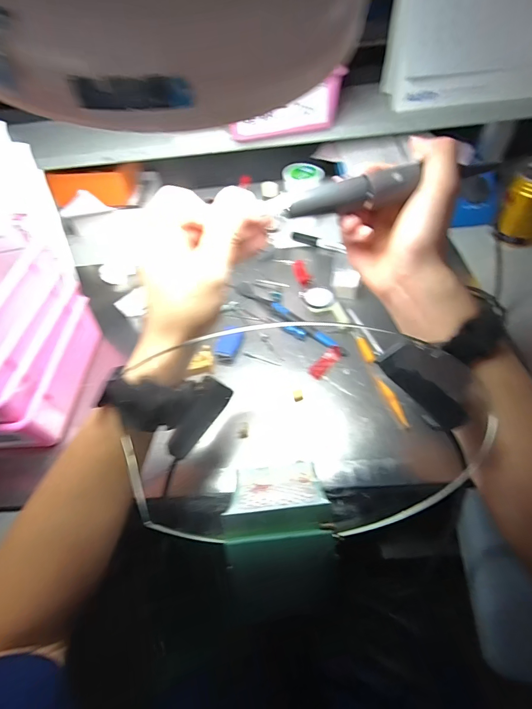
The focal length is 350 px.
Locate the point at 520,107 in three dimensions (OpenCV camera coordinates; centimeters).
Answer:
(29.6, -28.8, 40.5)

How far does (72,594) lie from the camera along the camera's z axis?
250 mm

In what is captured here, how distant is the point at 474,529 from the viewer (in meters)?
0.309

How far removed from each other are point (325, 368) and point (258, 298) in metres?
0.148

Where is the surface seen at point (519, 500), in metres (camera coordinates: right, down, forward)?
(0.180, 0.104, 0.247)

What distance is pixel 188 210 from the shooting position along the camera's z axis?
0.803 ft

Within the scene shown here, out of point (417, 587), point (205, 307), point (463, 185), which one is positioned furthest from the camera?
point (463, 185)

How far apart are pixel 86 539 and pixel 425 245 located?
1.098 ft

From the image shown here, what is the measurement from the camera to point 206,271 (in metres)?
0.235

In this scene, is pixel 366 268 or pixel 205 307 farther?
pixel 366 268

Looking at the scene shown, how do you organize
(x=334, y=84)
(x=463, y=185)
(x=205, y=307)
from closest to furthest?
(x=205, y=307)
(x=334, y=84)
(x=463, y=185)

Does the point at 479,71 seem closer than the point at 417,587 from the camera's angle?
No

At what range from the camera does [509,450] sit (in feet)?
0.811

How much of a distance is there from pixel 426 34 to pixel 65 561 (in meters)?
0.671

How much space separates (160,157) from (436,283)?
17.65 inches

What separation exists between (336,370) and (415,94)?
40.4 cm

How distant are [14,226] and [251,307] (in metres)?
0.269

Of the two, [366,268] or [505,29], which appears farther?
[505,29]

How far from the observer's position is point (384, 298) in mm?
289

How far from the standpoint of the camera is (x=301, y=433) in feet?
1.151

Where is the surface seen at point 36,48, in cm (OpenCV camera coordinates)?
(-8.3, -11.1, 12.6)

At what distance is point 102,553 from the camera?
0.878 feet

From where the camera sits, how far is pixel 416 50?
44.2 centimetres
